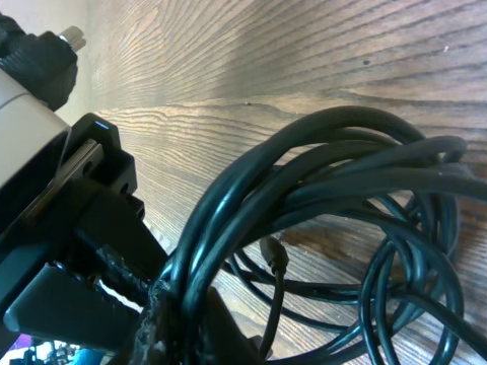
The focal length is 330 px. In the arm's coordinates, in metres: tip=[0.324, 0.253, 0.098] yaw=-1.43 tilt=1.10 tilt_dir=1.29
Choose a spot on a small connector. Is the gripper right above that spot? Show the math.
Small connector: pixel (272, 248)
Spot straight below the gripper: (377, 260)
Gap right in the image ≈ -0.063 m
Gap up in the image ≈ -0.009 m (as if seen from straight overhead; perspective puts the point's pixel above the landing spot)
Image right, in the arm's axes = (cos(yaw), sin(yaw)) = (cos(-1.43), sin(-1.43)) = (0.140, -0.990)
Image up, in the arm's axes = (-sin(yaw), cos(yaw)) = (0.990, 0.140)
Move = gap right × image right + gap up × image up = -0.063 × (0.140, -0.990) + (-0.009) × (0.990, 0.140) = (-0.018, 0.061) m
New position = tip + move = (0.324, 0.253) + (-0.018, 0.061) = (0.306, 0.314) m
Distance to move = √((-0.018)² + 0.061²) = 0.064 m
Lined up (within 0.02 m)? 0.064 ≥ 0.02, so no
